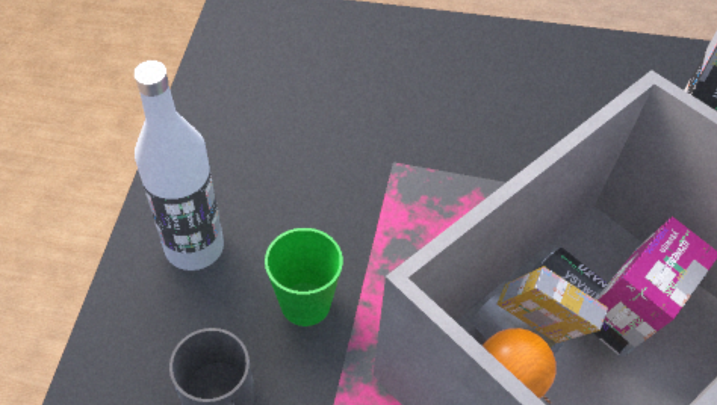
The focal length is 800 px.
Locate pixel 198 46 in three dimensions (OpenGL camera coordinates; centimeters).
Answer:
(-24.0, 23.6, -119.3)

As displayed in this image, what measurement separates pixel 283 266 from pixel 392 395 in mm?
190

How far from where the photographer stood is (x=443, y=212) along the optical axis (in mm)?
1029

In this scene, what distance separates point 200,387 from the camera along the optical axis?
0.872m

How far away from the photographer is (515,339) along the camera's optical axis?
2.601ft

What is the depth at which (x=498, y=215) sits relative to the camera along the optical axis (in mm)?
783

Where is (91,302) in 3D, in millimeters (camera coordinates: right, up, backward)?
(-322, -121, -932)

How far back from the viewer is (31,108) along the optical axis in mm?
2137

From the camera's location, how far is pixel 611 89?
1161 millimetres

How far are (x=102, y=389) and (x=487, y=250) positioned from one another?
45.3 cm

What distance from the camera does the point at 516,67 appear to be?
1182mm

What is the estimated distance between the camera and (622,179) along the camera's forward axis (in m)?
0.974

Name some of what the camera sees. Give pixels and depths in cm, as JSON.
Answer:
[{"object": "box", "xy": [552, 306], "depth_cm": 79.4}, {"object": "cup", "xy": [304, 271], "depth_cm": 93.9}, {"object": "mug", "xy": [211, 377], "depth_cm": 88.0}]
